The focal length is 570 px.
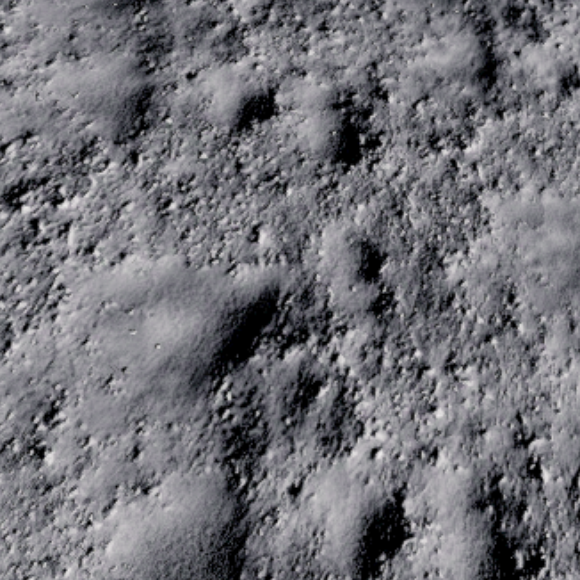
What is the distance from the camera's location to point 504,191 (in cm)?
594

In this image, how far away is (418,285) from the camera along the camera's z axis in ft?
17.6

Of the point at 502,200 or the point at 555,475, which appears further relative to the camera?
the point at 502,200

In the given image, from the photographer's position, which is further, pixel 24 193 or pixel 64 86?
pixel 64 86

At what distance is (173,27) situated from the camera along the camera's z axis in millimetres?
6080

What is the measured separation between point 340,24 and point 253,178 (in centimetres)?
248

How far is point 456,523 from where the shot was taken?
465 cm

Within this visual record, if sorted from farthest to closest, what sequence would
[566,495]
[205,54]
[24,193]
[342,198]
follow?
[205,54], [342,198], [24,193], [566,495]

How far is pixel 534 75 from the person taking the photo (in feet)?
21.9

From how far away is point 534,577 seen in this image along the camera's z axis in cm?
458

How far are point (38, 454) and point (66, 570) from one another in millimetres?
797

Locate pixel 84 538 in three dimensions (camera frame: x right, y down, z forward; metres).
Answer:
(-1.37, 1.67, 4.32)

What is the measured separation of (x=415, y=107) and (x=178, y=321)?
3518mm

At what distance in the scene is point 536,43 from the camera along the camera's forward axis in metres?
6.90

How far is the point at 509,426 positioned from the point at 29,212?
15.0 feet

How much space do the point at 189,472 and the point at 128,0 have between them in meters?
4.86

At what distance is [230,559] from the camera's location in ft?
14.4

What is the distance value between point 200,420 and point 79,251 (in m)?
1.76

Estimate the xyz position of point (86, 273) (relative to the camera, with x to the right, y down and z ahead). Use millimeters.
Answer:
(-1660, -174, 4986)

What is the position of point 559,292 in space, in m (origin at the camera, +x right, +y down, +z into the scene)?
(2.77, 0.02, 5.57)

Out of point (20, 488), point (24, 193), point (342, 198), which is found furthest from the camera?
point (342, 198)

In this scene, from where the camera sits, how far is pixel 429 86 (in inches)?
249

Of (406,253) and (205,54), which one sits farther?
(205,54)
